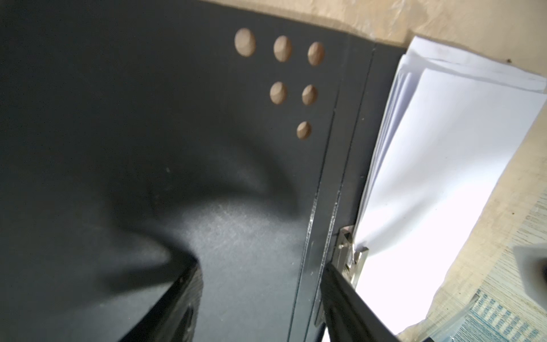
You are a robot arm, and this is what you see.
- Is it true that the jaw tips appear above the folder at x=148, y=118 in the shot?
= no
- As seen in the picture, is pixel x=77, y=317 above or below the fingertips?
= below
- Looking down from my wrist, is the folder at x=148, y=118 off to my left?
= yes
